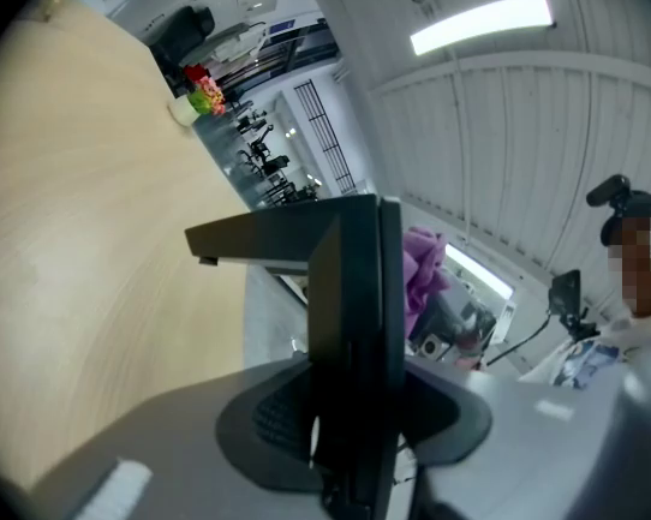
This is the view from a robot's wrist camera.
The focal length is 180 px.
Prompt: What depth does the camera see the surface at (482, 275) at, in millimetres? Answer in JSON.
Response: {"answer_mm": 1703}

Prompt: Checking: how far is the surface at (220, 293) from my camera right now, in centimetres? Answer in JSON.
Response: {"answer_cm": 34.7}

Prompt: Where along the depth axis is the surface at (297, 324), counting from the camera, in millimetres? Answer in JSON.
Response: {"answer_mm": 2739}

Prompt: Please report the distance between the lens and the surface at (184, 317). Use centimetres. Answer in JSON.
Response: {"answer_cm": 23.4}

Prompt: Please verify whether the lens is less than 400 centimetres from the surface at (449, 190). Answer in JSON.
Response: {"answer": true}

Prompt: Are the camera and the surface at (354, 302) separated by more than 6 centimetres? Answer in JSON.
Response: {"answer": true}

